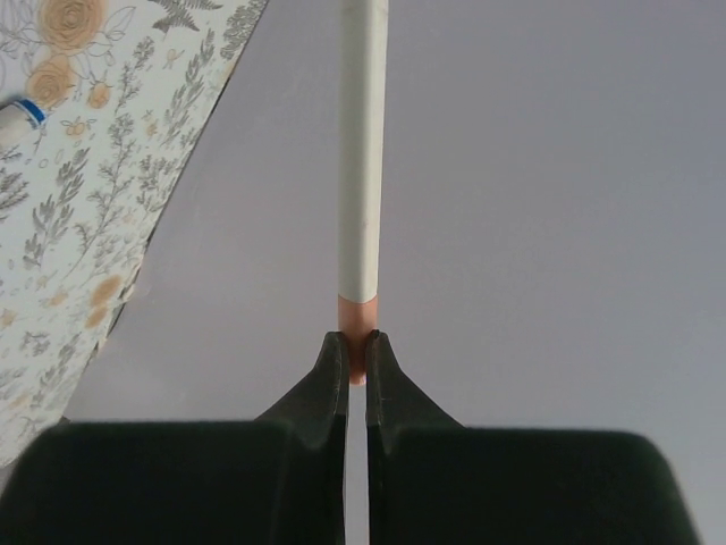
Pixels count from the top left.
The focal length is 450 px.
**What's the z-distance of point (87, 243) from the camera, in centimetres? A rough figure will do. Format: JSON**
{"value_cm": 38}

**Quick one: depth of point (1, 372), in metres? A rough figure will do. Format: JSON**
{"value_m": 0.39}

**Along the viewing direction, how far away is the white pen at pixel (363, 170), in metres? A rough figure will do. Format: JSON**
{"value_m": 0.12}

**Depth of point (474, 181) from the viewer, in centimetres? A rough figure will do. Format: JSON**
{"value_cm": 44}

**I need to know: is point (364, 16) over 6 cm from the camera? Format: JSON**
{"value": true}

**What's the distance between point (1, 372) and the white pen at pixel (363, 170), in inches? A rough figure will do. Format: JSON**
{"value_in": 17}

